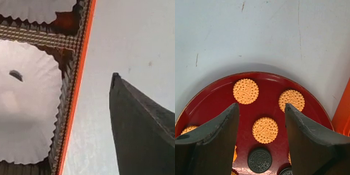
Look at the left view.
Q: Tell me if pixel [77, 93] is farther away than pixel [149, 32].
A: no
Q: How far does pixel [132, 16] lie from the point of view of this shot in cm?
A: 26.9cm
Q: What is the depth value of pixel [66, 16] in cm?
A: 26.0cm
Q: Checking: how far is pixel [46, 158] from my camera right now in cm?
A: 29.0cm
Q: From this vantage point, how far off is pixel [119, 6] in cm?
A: 26.6cm
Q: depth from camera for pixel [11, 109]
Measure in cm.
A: 27.6cm
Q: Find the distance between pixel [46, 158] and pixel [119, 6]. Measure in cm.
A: 13.1cm
